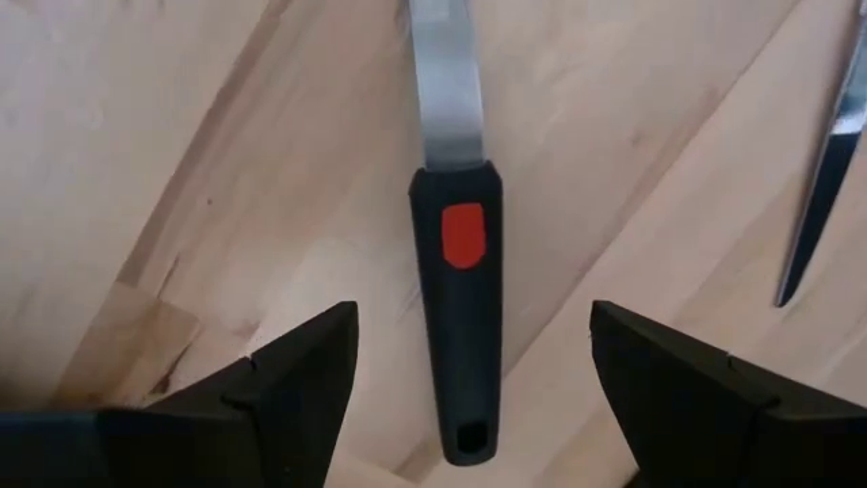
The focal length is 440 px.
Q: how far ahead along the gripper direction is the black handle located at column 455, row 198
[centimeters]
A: 2.1 centimeters
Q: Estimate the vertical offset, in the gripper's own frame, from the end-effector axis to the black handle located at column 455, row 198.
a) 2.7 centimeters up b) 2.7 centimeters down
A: a
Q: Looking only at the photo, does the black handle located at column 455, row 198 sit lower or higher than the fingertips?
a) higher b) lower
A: a
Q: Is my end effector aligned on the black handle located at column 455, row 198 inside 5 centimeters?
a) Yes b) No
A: a
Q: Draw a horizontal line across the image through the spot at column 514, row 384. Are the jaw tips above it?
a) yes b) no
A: a
